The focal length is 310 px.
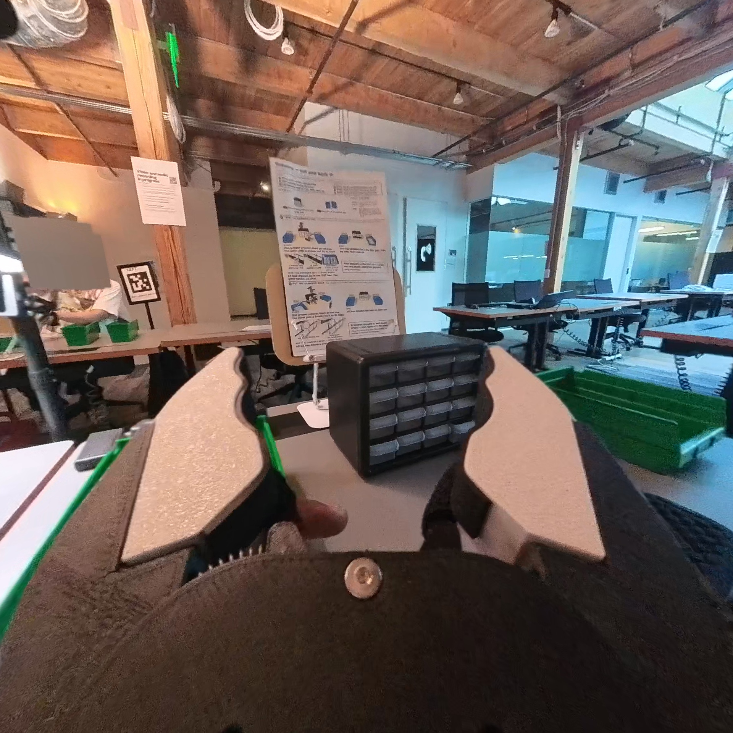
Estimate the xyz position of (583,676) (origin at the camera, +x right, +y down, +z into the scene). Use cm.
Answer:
(2.8, 4.0, 4.0)

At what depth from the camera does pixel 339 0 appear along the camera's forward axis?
254.3 cm

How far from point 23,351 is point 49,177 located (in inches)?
269.98

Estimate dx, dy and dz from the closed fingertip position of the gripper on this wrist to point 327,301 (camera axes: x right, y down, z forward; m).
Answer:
(-0.092, -0.143, 0.583)

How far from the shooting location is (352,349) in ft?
1.686

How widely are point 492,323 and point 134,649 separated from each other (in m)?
2.975

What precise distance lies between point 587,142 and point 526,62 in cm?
236.5

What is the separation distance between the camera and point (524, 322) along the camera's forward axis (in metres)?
2.824

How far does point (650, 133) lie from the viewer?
4626mm

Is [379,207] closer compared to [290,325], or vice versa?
[290,325]

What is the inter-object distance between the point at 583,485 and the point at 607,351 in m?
4.997

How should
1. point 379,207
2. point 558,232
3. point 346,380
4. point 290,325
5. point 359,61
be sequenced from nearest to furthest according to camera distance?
point 346,380 → point 290,325 → point 379,207 → point 359,61 → point 558,232

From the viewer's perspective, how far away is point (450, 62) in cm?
312.4

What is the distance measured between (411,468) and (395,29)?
3941 millimetres

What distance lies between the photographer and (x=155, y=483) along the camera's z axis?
69 millimetres

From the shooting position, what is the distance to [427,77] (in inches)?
151.29

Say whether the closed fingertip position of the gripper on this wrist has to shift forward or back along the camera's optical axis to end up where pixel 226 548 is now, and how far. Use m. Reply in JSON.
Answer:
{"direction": "back", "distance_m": 0.080}

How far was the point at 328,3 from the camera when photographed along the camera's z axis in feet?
8.266

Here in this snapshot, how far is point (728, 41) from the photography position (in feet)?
9.171

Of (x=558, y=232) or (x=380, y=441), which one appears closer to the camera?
(x=380, y=441)

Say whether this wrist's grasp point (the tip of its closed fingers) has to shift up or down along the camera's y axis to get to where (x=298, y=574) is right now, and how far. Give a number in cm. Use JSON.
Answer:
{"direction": "down", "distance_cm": 4.3}

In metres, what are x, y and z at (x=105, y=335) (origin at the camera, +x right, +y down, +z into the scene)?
(-1.672, -0.197, 1.968)

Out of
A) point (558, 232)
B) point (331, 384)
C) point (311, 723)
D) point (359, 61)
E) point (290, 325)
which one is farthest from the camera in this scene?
point (558, 232)

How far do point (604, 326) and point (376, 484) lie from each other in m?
4.555

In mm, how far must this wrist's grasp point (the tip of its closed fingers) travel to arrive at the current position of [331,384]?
454

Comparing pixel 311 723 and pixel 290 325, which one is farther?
pixel 290 325

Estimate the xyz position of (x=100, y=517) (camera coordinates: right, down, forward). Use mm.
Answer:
(-54, 31, 62)
